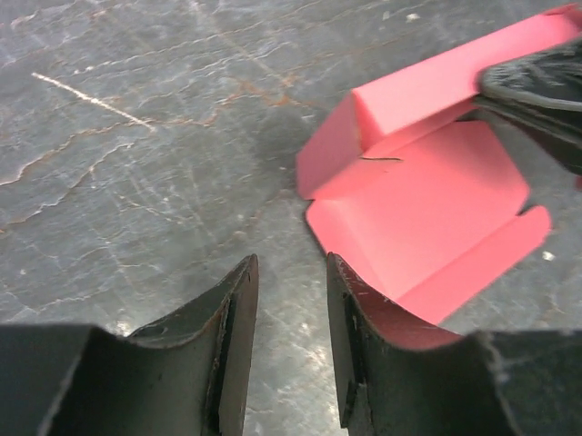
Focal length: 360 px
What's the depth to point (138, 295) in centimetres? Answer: 17.9 cm
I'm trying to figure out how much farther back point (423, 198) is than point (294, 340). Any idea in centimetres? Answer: 4.1 cm
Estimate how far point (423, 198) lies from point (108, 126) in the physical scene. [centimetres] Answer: 19.4 cm
